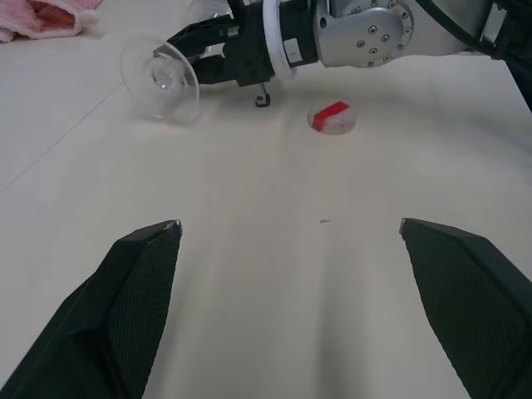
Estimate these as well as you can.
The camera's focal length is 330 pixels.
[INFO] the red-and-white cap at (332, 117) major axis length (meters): 0.039
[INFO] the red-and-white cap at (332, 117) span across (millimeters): 24
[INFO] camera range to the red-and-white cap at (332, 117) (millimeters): 266
